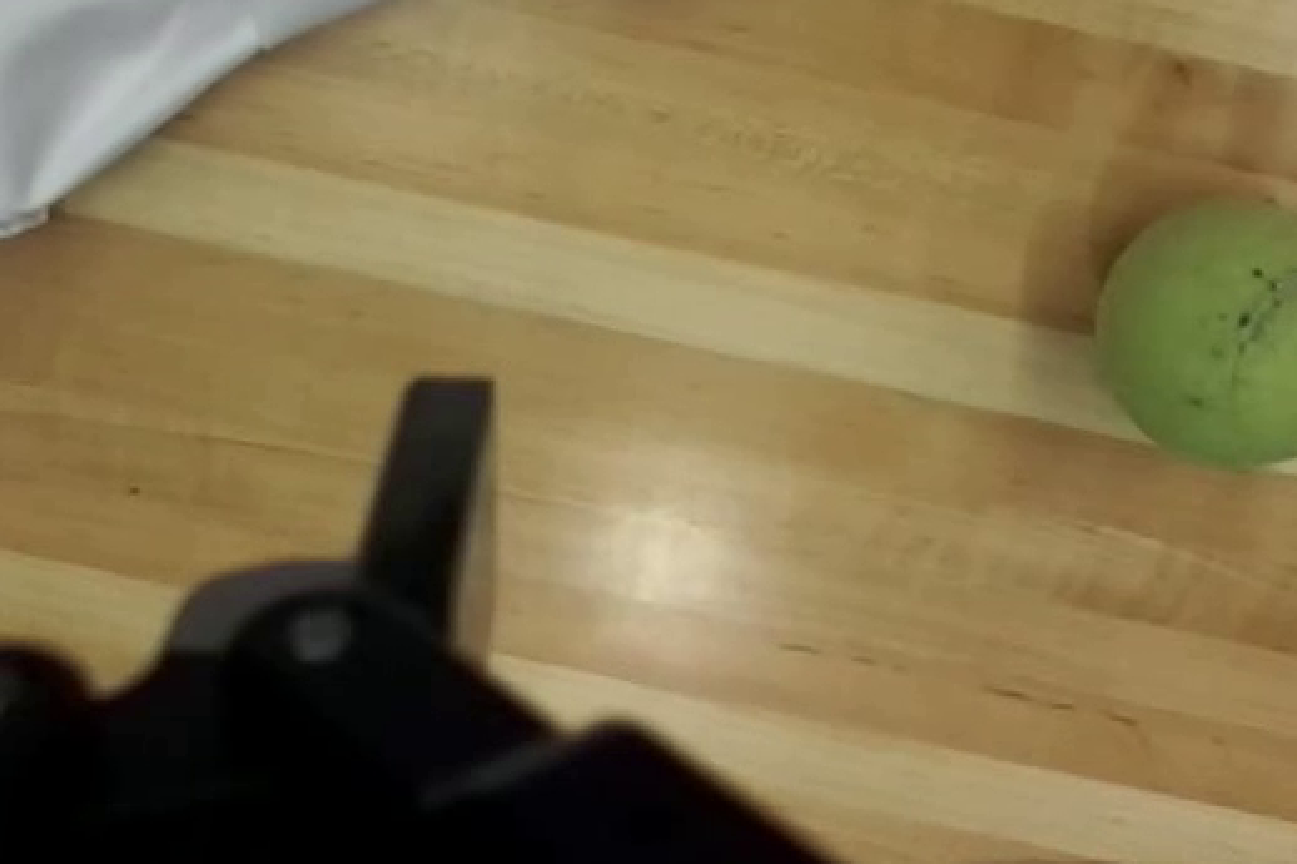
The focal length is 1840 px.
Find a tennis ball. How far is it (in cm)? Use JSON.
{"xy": [1233, 314], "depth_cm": 42.2}
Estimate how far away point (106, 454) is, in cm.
50.5
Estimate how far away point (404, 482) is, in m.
0.134
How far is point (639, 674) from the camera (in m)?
0.526
